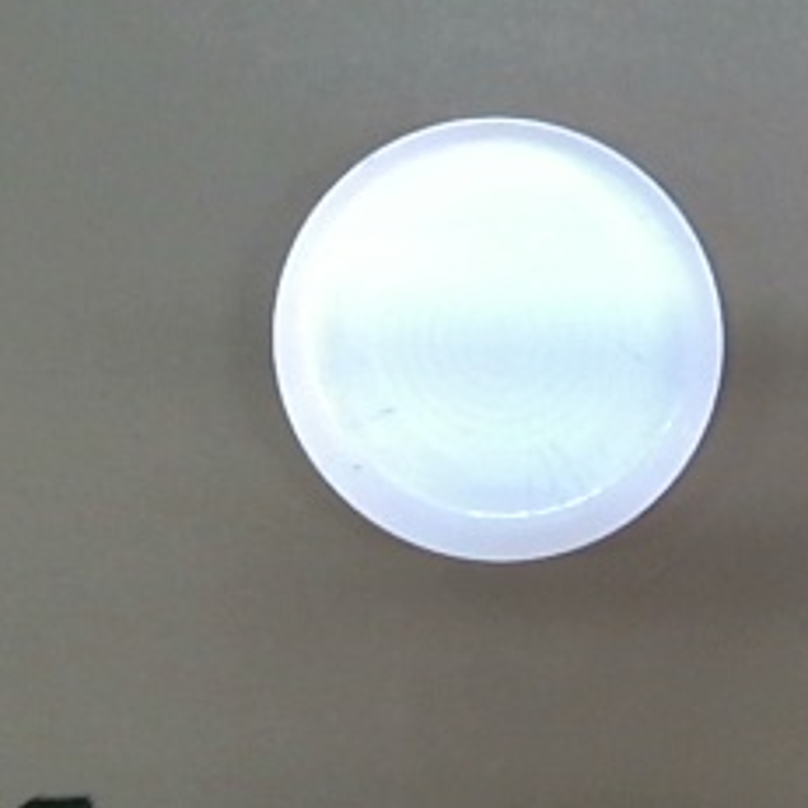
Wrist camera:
What's the range from the camera to the pink plate? (Unit: metres) Roughly is fine. Format: JSON
Answer: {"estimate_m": 0.57}
I'm curious how wide the pink plate is. (Unit: metres) Roughly is fine. Format: JSON
Answer: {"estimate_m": 0.19}
